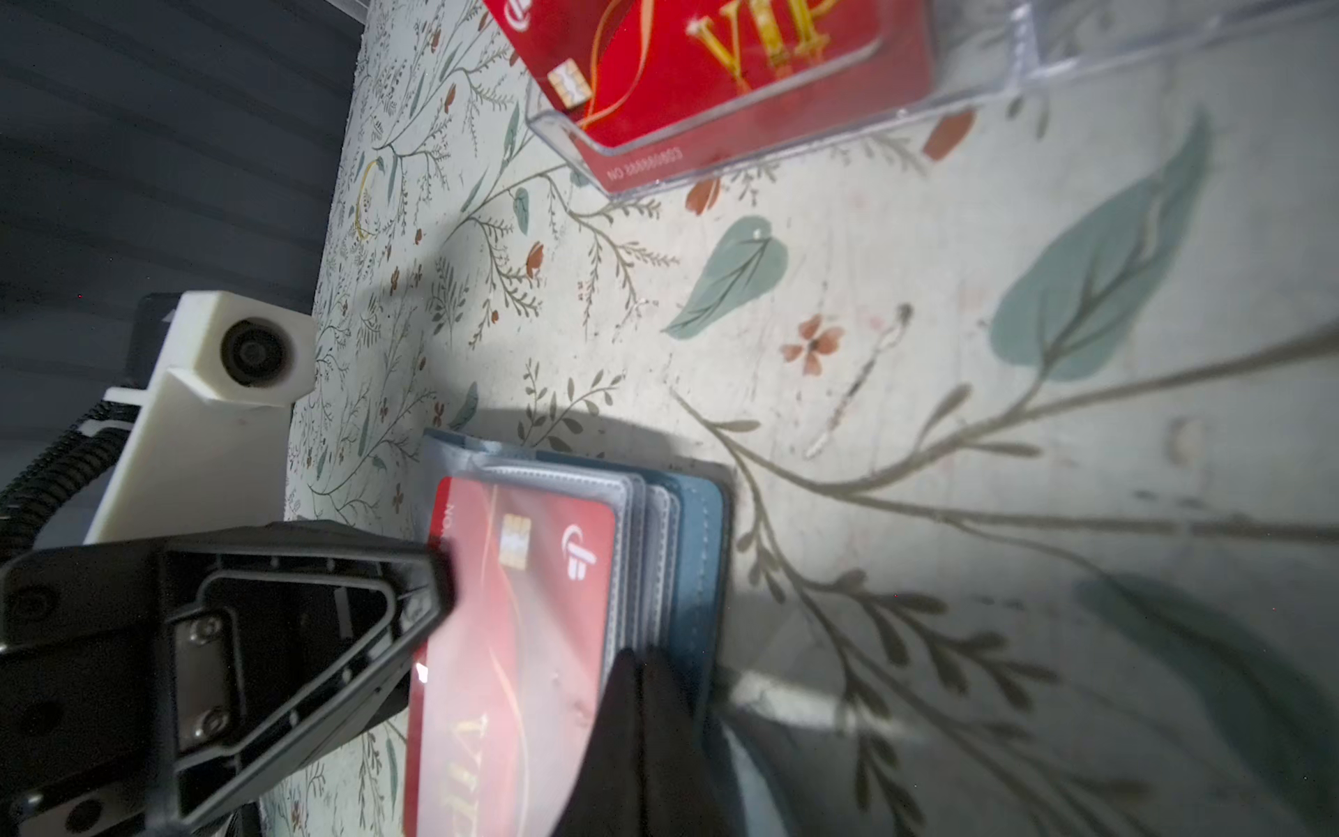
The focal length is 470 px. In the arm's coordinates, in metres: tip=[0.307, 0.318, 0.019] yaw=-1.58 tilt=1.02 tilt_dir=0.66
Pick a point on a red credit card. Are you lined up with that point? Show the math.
Red credit card: pixel (504, 695)
Going straight down, the gripper lands at: (673, 668)
Gap right in the picture ≈ -0.033 m
Gap up in the picture ≈ -0.007 m
Picture right, in the arm's axes = (cos(yaw), sin(yaw)) = (cos(-1.58), sin(-1.58)) = (-0.009, -1.000)
Picture up, in the arm's axes = (-sin(yaw), cos(yaw)) = (1.000, -0.009)
Move = gap right × picture right + gap up × picture up = -0.033 × (-0.009, -1.000) + (-0.007) × (1.000, -0.009) = (-0.007, 0.033) m
New position = tip + move = (0.307, 0.318) + (-0.007, 0.033) = (0.300, 0.351) m
Distance to move = √((-0.007)² + 0.033²) = 0.034 m
Lined up (within 0.02 m)? 0.034 ≥ 0.02, so no
